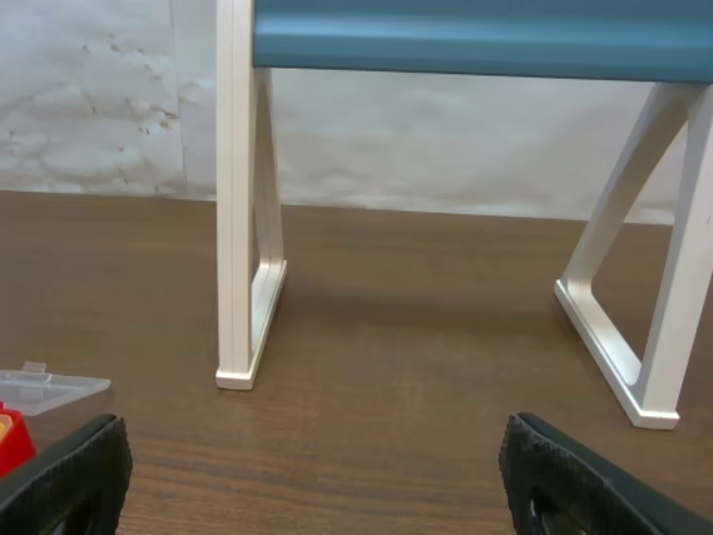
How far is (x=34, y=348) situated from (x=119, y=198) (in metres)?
0.308

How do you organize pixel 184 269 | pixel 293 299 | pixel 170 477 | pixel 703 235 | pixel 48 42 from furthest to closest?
pixel 48 42 → pixel 184 269 → pixel 293 299 → pixel 703 235 → pixel 170 477

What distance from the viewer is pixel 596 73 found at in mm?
288

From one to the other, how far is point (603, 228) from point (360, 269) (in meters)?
0.217

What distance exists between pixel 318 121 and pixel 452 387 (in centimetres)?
36.7

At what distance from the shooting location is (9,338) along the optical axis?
1.209ft

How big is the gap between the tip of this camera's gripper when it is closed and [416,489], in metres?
0.213

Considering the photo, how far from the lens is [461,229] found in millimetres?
594

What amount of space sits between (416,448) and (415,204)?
380 millimetres

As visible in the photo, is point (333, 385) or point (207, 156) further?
point (207, 156)

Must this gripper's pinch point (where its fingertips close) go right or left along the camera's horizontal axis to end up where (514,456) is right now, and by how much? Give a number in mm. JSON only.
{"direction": "right", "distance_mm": 38}

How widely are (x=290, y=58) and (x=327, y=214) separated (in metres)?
0.330

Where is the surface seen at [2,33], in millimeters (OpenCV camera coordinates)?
(-421, -279, 540)

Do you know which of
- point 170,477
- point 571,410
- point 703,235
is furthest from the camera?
point 571,410

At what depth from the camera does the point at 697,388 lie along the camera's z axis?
1.235ft

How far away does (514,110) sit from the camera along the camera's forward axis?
1.911ft

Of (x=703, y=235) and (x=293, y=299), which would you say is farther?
(x=293, y=299)

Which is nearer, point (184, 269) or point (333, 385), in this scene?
point (333, 385)

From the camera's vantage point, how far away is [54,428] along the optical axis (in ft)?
0.975

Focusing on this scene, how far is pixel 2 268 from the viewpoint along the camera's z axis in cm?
45.6

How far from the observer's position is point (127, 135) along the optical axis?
1.946ft

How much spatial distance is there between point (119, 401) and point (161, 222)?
29.4 cm

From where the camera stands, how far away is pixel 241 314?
32.5 centimetres

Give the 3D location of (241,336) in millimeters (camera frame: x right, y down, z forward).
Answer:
(-80, 48, 330)

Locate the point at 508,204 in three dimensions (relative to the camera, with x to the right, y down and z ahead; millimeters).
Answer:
(190, -80, 633)

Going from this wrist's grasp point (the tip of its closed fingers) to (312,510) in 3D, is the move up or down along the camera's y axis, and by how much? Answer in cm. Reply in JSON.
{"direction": "down", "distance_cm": 10.3}

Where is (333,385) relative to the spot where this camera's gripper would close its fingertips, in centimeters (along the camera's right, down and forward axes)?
(-0.9, 5.5, 25.4)
